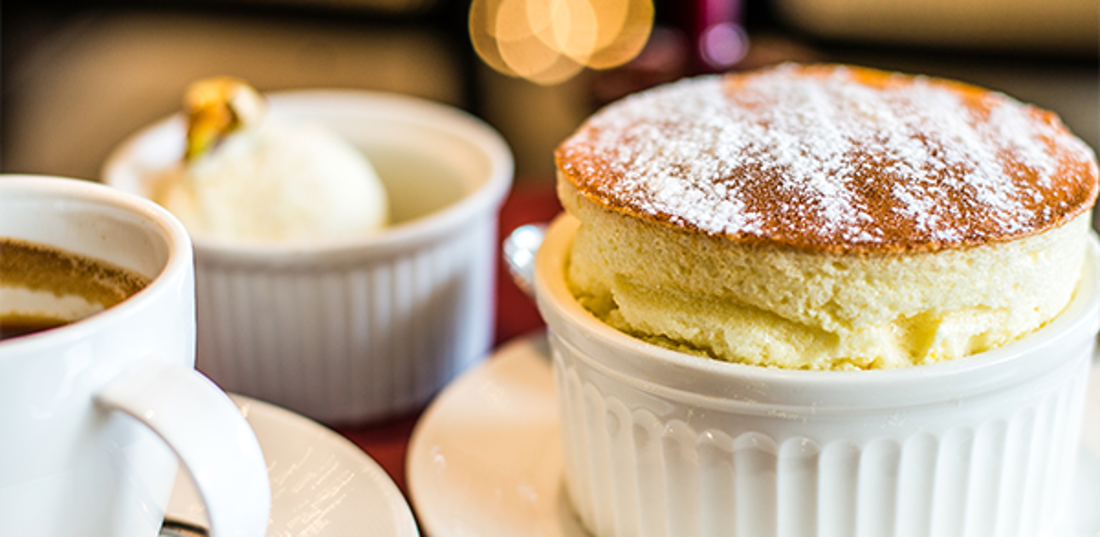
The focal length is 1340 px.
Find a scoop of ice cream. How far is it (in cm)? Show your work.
Pixel: (268, 175)
Edge pixels: (187, 149), (387, 213)
Size in the image = √((387 - 187)² + (213 - 149)²) = 210 px
Physical size ≈ 4.7 cm
Distance = focal length · physical size / size in the image = 1340 · 4.7 / 210 = 30.0 cm
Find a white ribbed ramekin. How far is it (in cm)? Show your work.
Pixel: (360, 284)
Edge pixels: (198, 365), (510, 167)
Size in the image = √((510 - 198)² + (365 - 167)²) = 370 px
Physical size ≈ 7.9 cm
Distance = focal length · physical size / size in the image = 1340 · 7.9 / 370 = 28.6 cm
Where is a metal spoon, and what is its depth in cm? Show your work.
Pixel: (523, 255)
Edge pixels: (521, 290), (527, 224)
Size in the image = √((527 - 521)² + (290 - 224)²) = 66 px
Physical size ≈ 1.4 cm
Distance = focal length · physical size / size in the image = 1340 · 1.4 / 66 = 28.4 cm
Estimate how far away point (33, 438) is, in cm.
19.6
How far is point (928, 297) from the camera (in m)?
0.210
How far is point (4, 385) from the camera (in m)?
0.191
